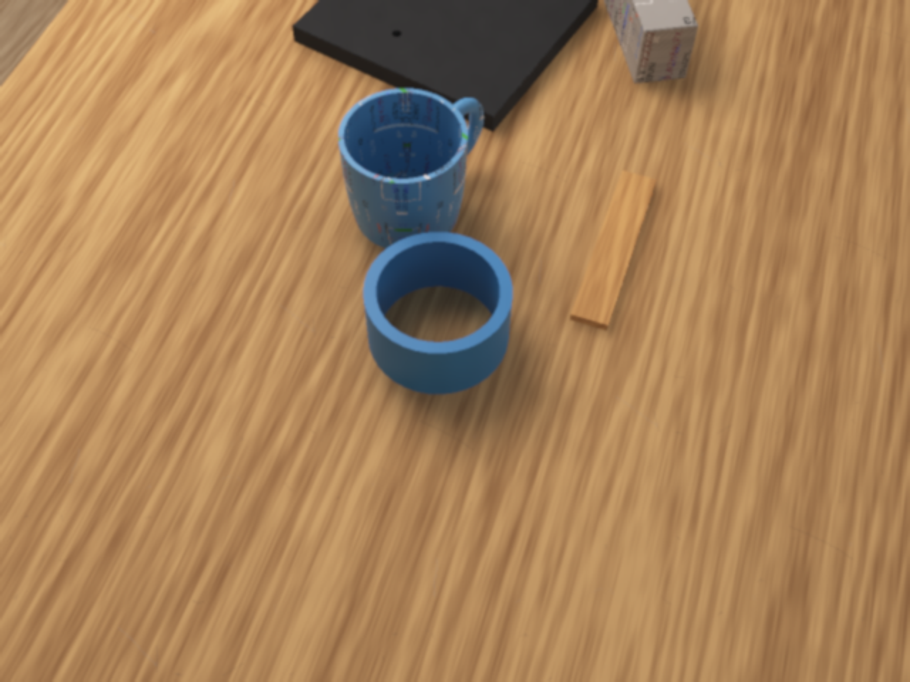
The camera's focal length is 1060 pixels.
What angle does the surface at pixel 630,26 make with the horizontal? 90°
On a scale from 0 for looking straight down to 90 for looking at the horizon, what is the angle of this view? 33°
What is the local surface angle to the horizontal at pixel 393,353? 90°
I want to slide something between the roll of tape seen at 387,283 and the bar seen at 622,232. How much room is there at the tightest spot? 1.6 in
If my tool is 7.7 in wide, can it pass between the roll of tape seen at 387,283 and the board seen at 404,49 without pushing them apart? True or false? False
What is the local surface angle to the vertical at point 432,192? 1°
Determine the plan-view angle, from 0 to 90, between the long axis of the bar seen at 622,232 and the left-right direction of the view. 70°
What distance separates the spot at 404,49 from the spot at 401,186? 7.8 in
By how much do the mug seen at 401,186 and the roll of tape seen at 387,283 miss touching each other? 0.8 in
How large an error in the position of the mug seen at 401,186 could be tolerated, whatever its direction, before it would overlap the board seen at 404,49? 1.3 in
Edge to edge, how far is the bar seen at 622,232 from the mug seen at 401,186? 3.8 in
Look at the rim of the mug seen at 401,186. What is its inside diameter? 3.0 in
